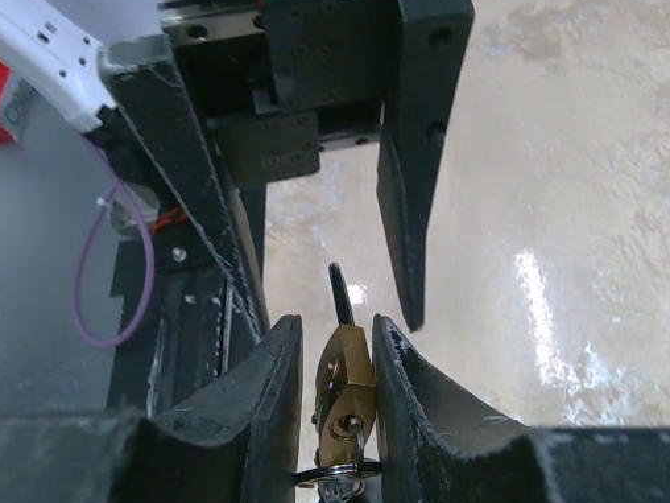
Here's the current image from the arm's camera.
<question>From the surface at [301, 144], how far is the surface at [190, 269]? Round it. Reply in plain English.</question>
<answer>Around 35 centimeters, point to point.</answer>
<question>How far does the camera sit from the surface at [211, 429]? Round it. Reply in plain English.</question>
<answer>I'd estimate 7 centimeters.</answer>
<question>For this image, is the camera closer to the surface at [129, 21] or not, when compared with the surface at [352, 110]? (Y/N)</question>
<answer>N</answer>
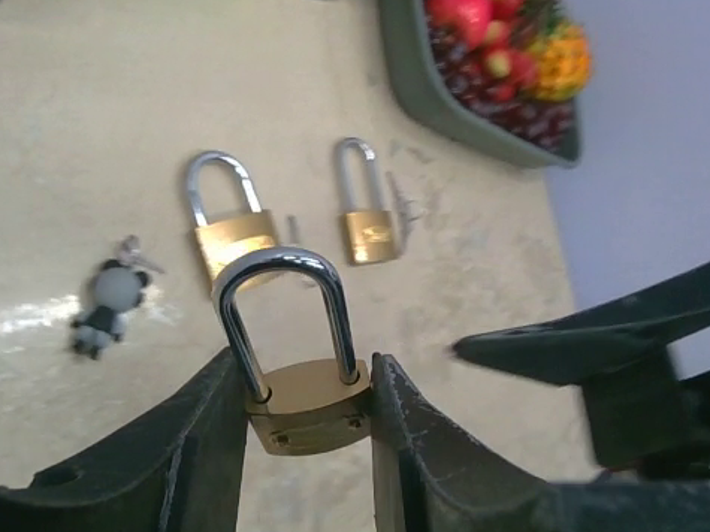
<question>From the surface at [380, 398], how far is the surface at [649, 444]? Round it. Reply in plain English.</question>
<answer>Around 18 centimeters, point to point.</answer>
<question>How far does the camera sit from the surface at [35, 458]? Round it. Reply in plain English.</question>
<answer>I'd estimate 30 centimeters.</answer>
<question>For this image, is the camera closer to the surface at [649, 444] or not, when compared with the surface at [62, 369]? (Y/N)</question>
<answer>Y</answer>
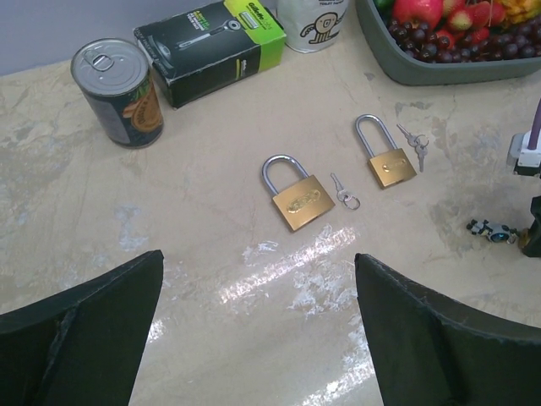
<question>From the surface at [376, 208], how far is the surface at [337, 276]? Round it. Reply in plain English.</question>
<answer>Around 11 centimeters, point to point.</answer>
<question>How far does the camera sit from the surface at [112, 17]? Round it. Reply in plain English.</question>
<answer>I'd estimate 43 centimeters.</answer>
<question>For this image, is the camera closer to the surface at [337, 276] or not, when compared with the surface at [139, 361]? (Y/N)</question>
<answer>N</answer>
